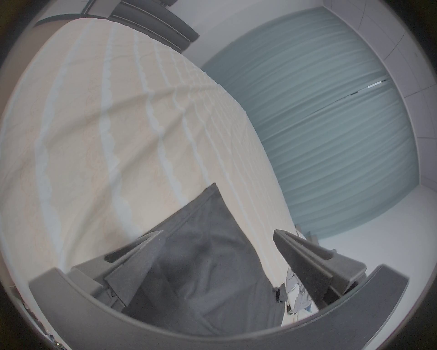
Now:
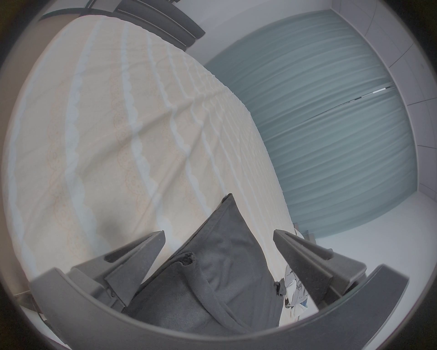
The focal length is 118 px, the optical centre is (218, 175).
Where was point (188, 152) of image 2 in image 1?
[162, 134]
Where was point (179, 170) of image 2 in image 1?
[148, 151]
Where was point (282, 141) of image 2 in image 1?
[280, 140]
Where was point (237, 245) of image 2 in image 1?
[222, 243]
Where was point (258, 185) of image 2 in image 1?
[253, 181]
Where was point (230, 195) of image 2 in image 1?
[213, 184]
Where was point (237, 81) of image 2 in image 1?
[233, 82]
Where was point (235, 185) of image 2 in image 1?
[222, 176]
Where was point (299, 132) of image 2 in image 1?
[297, 130]
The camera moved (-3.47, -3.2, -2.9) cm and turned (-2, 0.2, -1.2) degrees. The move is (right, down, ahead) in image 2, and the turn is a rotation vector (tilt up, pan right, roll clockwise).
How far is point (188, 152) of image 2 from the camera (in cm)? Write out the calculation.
In image 1: (162, 134)
Lens distortion: too large to triangulate
Depth by eye: about 19.1 cm
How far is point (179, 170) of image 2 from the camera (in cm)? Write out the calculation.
In image 1: (148, 151)
Lens distortion: too large to triangulate
Depth by eye: about 17.0 cm
